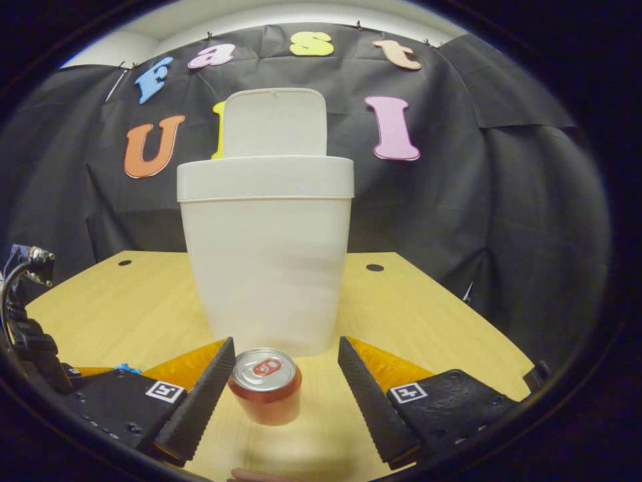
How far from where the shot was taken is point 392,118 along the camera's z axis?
603mm

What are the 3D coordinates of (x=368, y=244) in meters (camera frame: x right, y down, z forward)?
(0.167, 0.011, 0.740)

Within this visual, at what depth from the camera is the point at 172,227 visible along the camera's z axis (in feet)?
2.163

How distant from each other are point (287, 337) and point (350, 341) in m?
0.145

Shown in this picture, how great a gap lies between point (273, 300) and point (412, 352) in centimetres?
24.6

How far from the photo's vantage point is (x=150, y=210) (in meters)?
0.634

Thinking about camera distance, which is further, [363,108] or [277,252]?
[363,108]

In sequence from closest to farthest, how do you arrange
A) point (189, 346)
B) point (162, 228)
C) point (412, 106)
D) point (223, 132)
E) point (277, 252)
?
point (277, 252) → point (189, 346) → point (223, 132) → point (412, 106) → point (162, 228)

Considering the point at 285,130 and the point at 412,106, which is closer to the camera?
the point at 285,130

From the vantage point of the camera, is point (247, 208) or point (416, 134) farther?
point (416, 134)

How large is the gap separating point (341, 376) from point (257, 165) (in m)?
0.307

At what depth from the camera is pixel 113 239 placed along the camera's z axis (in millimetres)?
634

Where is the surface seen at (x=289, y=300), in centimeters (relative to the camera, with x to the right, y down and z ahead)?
(-3.5, 7.7, 23.1)

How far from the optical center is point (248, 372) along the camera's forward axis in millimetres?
123

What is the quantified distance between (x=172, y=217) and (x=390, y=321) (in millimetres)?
793

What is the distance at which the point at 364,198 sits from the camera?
0.690 meters

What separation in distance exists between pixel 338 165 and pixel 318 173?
2.3 cm

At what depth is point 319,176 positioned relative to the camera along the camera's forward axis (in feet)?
0.643

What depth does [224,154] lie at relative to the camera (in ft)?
1.122

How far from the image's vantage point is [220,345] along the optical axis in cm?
11.9

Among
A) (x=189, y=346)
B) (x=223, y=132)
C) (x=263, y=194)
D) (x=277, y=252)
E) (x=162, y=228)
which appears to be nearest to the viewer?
(x=263, y=194)

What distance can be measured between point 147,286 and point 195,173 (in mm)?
434

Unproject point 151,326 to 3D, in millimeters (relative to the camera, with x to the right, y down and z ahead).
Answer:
(-302, 177, 265)
